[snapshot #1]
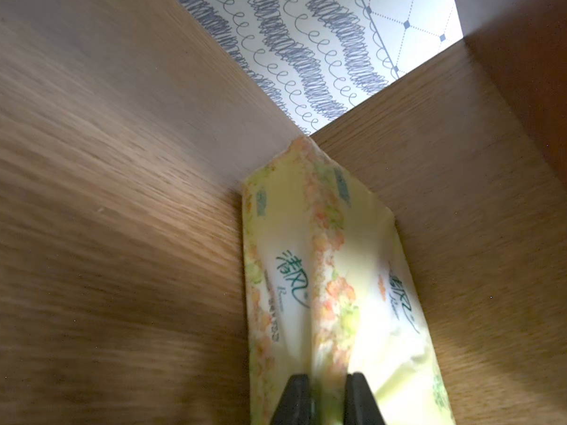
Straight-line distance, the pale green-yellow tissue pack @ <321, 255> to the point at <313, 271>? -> ~0.006 m.
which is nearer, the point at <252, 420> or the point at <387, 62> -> The point at <252, 420>.
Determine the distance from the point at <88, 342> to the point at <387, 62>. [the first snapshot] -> ~0.362 m.
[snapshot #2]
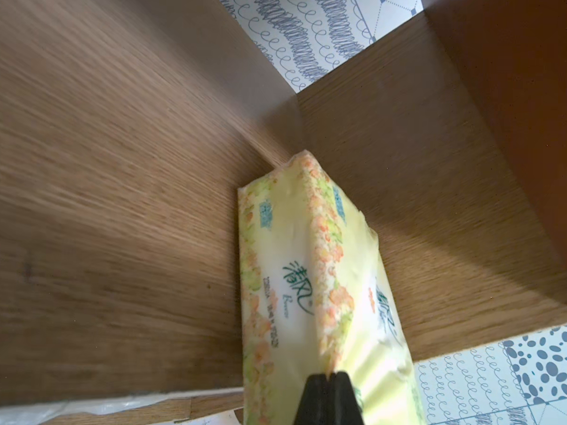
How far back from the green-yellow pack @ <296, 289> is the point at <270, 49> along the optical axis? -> ~0.305 m.
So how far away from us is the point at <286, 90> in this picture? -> ~0.319 m.
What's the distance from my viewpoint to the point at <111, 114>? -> ~0.134 m.
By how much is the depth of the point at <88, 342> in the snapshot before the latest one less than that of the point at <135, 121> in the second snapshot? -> 0.054 m.
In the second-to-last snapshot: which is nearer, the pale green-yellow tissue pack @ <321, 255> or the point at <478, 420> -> The pale green-yellow tissue pack @ <321, 255>.
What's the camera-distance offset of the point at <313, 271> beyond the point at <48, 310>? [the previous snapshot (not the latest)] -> ~0.023 m.
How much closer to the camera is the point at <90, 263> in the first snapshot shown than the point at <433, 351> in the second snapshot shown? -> 0.084 m.
